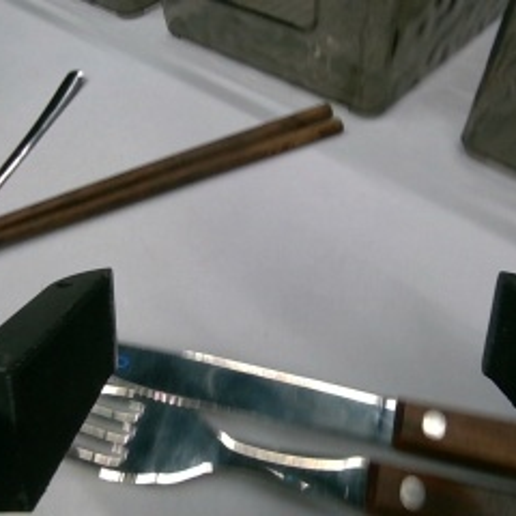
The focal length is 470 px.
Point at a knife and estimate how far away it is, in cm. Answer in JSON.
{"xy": [495, 446], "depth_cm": 11.7}
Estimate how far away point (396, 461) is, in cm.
12.4
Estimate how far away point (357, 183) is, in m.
0.190
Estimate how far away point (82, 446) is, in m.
0.133
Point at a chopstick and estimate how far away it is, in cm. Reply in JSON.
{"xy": [312, 123], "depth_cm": 21.1}
